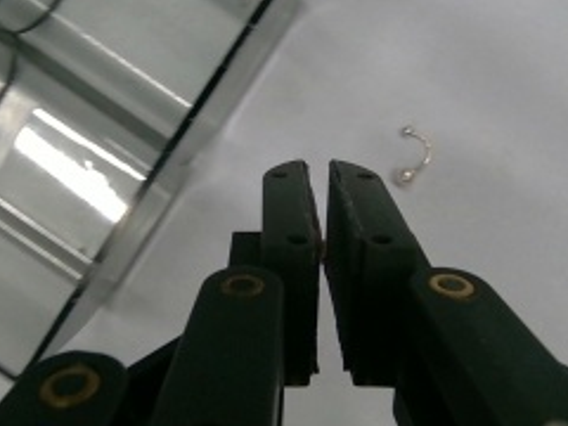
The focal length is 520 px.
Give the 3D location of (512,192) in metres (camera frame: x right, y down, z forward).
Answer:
(0.067, -0.006, 0.153)

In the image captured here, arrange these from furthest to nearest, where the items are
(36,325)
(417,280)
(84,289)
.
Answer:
(36,325) > (84,289) > (417,280)

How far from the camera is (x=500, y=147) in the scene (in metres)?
0.151

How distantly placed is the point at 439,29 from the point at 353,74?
0.090 ft

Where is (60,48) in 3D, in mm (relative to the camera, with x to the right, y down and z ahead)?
(-66, -49, 149)

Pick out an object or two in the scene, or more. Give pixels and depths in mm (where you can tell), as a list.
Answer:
- box wall (46,81): 150 mm
- tiny curved silver barbell ring (412,155)

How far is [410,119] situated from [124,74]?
3.37 inches

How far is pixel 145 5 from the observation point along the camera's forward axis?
146 millimetres

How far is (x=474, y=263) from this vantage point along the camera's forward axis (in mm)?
157

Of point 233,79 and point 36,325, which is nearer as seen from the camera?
point 233,79

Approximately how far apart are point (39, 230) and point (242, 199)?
6.4cm

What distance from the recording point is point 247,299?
0.067 m

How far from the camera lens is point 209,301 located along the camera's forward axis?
0.217 feet

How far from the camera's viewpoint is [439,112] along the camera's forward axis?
0.491 feet

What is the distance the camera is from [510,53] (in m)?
0.147

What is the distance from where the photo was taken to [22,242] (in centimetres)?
15.9

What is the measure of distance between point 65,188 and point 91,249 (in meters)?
0.021

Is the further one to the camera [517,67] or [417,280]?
[517,67]
